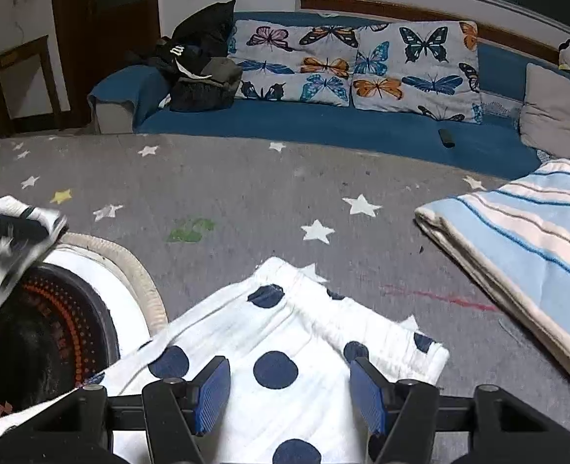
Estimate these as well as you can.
1. Out of point column 422, row 404 and point column 165, row 174, which is closer in?
1) point column 422, row 404 2) point column 165, row 174
1
2. Out of point column 524, row 338 and point column 109, row 288, which is closer in?
1) point column 524, row 338 2) point column 109, row 288
1
3. Point column 524, row 338 and point column 369, row 43: distance?
1) 3285 mm 2) 1591 mm 3) 6784 mm
2
